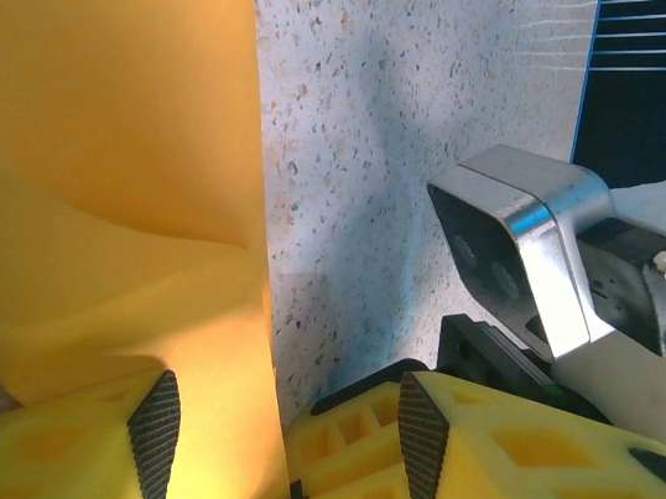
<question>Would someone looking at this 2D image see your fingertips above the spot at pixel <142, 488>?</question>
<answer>yes</answer>
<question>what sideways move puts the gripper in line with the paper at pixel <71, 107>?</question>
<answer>left: 3.3 cm</answer>
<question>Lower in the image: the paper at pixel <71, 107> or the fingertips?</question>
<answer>the fingertips</answer>
